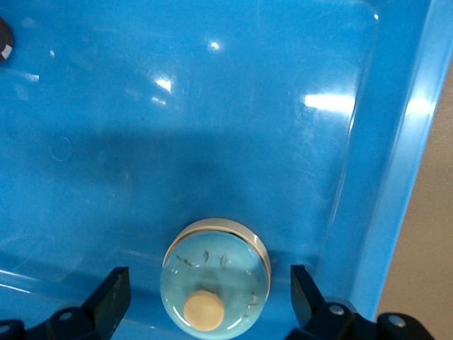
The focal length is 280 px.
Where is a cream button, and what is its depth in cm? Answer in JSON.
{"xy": [203, 307], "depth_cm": 13.0}
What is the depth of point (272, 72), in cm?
14.9
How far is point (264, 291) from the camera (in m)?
0.141
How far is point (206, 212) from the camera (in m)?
0.168
